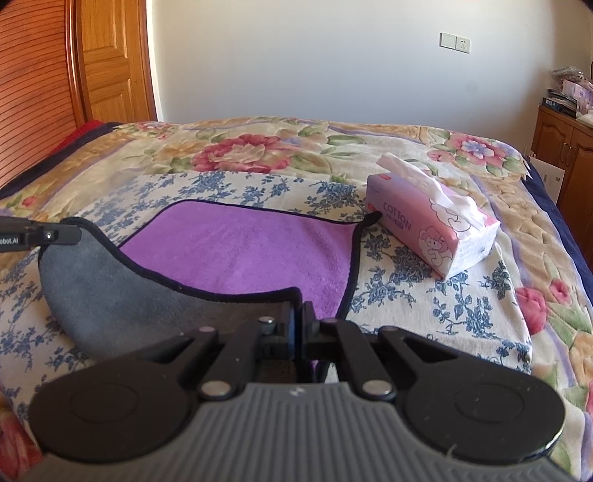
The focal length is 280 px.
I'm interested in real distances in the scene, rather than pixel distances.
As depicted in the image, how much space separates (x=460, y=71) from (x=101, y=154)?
5.582 ft

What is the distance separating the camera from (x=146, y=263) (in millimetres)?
285

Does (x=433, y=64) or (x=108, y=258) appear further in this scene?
(x=433, y=64)

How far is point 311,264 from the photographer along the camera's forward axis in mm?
284

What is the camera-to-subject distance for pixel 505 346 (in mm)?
181

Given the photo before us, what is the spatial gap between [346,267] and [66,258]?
273 mm

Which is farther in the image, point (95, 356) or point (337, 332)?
point (95, 356)

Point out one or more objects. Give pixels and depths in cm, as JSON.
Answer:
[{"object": "floral bedspread", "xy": [481, 315], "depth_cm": 22.3}, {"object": "purple towel", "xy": [240, 248], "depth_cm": 30.7}, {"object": "pink tissue pack", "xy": [430, 222], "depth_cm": 26.2}]

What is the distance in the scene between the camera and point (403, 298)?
9.79 inches

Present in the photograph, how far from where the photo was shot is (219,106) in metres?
1.635

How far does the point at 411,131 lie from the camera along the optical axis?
726mm

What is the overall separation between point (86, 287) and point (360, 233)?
29.1cm

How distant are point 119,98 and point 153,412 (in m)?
2.007

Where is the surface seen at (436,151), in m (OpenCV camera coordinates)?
(0.372, -0.249, 0.644)

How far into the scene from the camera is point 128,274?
7.49 inches

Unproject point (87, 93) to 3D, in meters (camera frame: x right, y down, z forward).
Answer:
(-0.816, -0.578, 0.704)

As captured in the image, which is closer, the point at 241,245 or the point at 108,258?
the point at 108,258

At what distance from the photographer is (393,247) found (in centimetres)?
31.5
